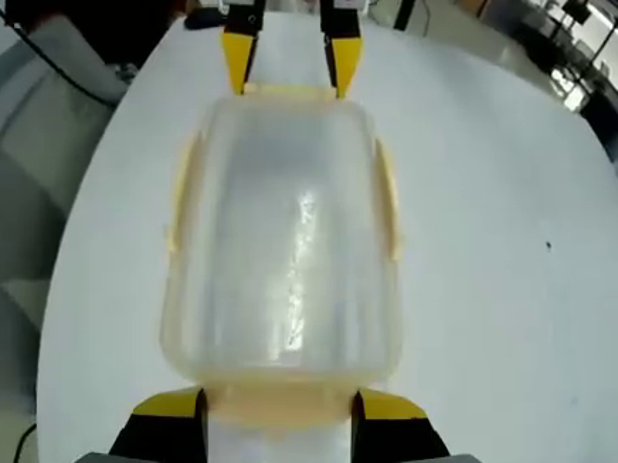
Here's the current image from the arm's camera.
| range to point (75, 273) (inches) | 8.6 |
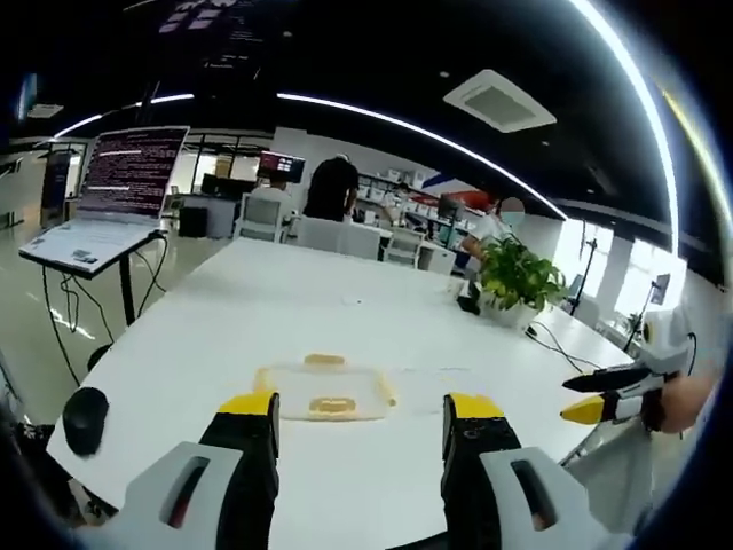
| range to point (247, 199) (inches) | 86.2 |
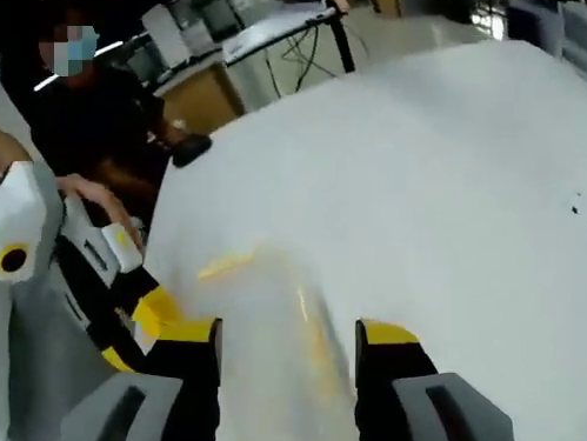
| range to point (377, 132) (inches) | 13.3 |
